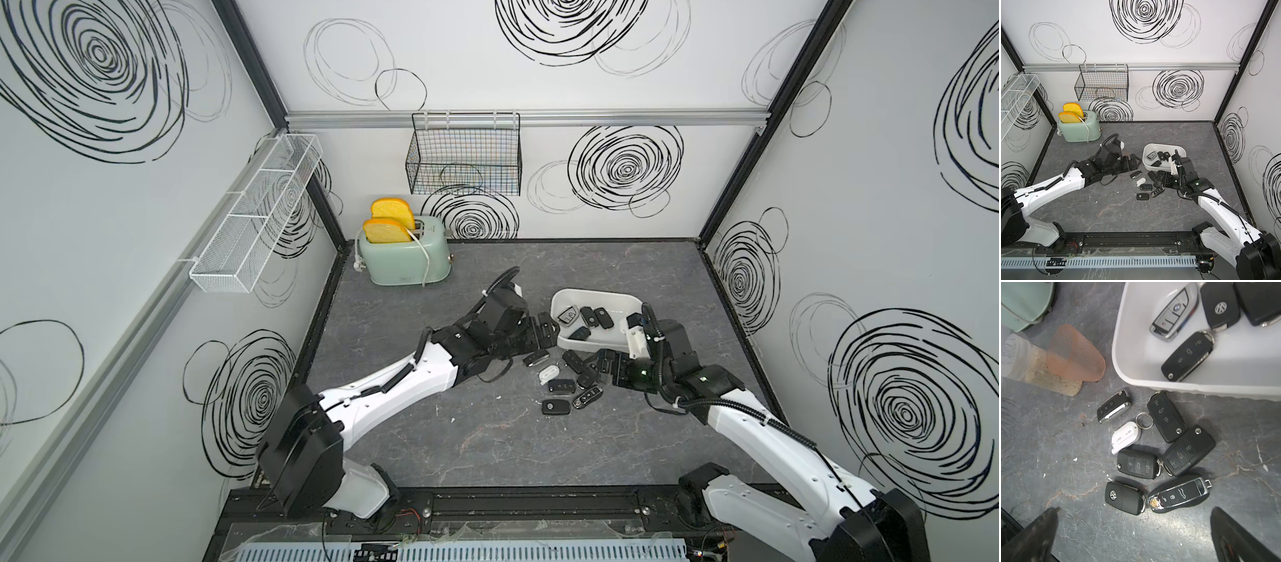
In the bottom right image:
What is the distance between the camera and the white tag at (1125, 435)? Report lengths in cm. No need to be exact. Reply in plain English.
It's about 24 centimeters away.
